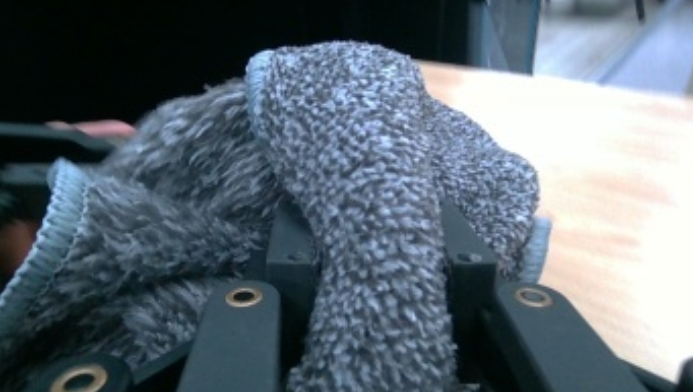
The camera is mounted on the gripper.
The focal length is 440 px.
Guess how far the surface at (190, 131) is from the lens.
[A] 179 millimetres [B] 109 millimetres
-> B
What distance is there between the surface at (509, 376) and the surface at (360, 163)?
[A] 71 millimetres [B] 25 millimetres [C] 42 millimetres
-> C
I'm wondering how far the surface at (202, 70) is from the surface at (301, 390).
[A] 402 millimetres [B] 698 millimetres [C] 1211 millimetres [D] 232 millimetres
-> C
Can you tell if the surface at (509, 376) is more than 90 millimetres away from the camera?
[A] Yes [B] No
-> B
